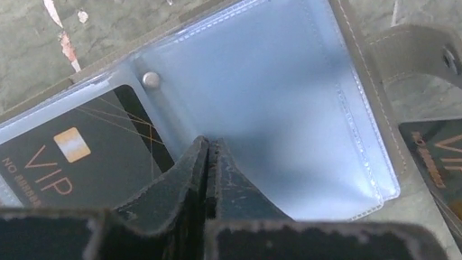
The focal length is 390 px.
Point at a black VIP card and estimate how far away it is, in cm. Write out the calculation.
Position in the image: (87, 158)
Opposite edges: (16, 195), (153, 127)
Size in pixels = √((153 − 16)² + (195 − 127)²) = 153 px
Actual size ≈ 5.3 cm
Distance = focal length × actual size / size in pixels = 390 × 5.3 / 153 = 13.5 cm
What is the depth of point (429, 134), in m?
0.12
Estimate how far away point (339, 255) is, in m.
0.03
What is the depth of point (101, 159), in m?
0.14
